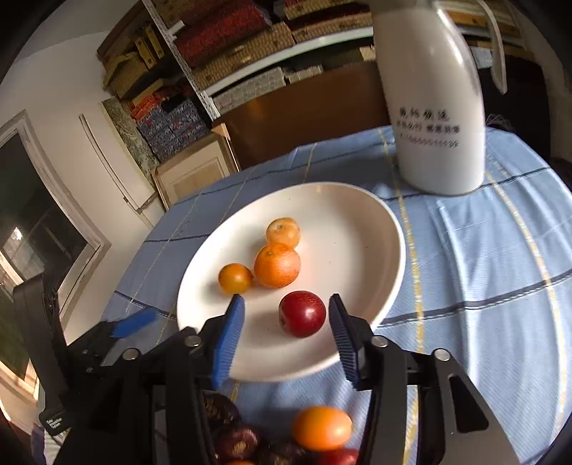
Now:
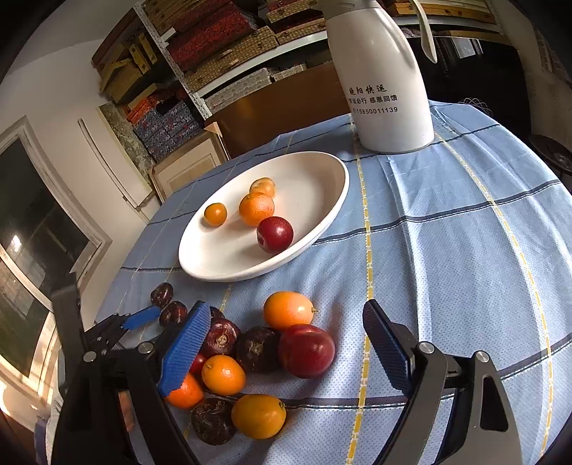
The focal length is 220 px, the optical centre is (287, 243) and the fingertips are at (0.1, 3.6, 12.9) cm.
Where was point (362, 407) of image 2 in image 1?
out of view
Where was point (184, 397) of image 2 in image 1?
out of view
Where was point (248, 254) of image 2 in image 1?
[263, 326]
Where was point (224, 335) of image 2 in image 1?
[243, 442]
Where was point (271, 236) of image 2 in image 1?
[297, 319]
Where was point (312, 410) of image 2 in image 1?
out of view
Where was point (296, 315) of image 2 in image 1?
[334, 439]
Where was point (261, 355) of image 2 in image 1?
out of view
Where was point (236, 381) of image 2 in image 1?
out of view
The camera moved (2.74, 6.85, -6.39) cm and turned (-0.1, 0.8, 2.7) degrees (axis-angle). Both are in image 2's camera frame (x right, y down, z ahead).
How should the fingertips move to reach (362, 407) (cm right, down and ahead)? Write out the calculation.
Same point in image 1: out of view, so can't triangulate
Depth by eye ~ 11.1 cm
Right of the camera ~ 5.0 cm
Down from the camera ~ 11.0 cm
From the fingertips = (right, down, depth) - fingertips = (5.0, 11.0, 11.1) - (0.1, 3.6, 12.9) = (4.9, 7.4, -1.8) cm
Would closing now pinch that exact spot? no
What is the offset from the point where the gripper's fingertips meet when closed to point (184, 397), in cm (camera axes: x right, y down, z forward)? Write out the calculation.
Same point in image 1: out of view, so can't triangulate
Depth by eye ~ 13.4 cm
Right of the camera ~ -8.6 cm
Down from the camera ~ 12.8 cm
From the fingertips = (right, down, depth) - fingertips = (-8.6, 12.8, 13.4) - (0.1, 3.6, 12.9) = (-8.7, 9.2, 0.5) cm
Would closing now pinch that exact spot? no
